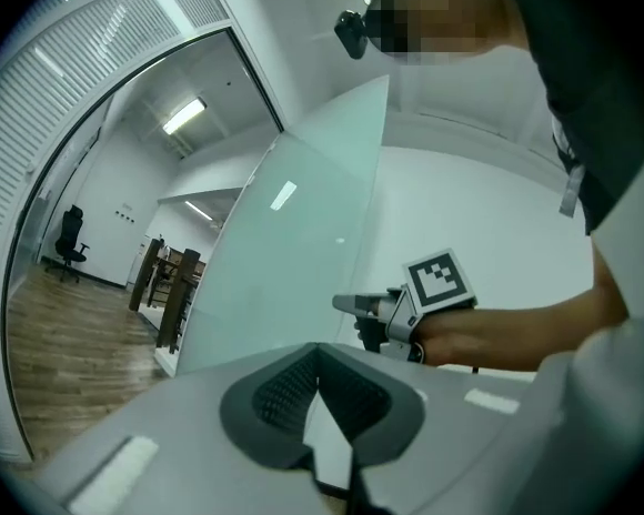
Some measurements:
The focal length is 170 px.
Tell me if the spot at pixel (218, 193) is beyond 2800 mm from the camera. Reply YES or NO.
NO.
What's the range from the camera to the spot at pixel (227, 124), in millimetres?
2121 mm.
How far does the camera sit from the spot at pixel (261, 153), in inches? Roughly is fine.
68 in.
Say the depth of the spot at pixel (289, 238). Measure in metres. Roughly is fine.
0.74 m.
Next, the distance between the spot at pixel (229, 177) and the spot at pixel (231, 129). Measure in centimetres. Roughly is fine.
130 cm.
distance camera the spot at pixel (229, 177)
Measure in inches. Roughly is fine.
70 in.
